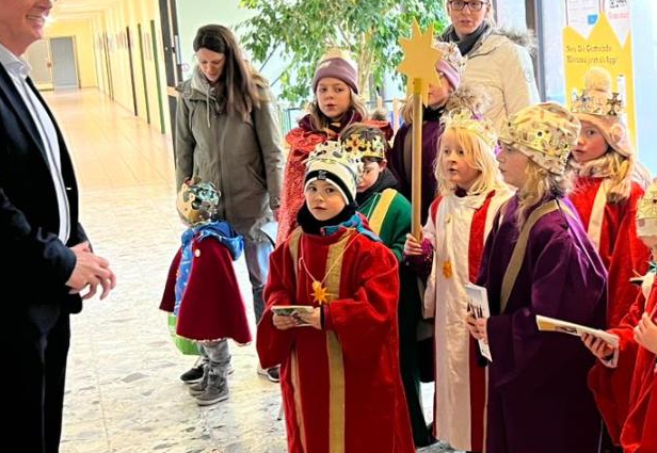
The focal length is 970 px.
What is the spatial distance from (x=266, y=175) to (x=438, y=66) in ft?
3.28

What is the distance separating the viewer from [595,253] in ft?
8.50

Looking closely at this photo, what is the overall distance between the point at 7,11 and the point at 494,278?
55.8 inches

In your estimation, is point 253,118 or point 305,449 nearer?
point 305,449

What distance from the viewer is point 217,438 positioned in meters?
3.98

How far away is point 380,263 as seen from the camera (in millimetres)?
2872

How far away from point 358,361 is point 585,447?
0.69 metres

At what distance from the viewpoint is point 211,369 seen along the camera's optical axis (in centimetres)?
442

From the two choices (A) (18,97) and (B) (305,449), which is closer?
(A) (18,97)

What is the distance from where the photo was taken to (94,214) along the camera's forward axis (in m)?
9.18

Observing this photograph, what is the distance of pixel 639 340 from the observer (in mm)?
2186

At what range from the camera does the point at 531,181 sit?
257 cm

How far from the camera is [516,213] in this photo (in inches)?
104

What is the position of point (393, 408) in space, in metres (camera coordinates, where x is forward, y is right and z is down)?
(2.92, 0.20, 0.54)

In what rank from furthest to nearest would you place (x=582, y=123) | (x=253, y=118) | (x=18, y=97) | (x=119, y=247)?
(x=119, y=247) → (x=253, y=118) → (x=582, y=123) → (x=18, y=97)

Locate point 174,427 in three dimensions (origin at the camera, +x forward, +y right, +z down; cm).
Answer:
(414, -63, 83)

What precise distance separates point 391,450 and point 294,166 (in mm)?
1284

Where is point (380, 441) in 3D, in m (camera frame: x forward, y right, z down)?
(2.94, 0.16, 0.64)

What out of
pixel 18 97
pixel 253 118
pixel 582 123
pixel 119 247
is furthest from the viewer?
pixel 119 247

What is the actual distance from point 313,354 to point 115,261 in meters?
4.58

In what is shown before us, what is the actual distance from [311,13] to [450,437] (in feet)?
18.5

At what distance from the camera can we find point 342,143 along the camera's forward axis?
312 centimetres

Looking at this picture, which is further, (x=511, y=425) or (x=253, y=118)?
(x=253, y=118)
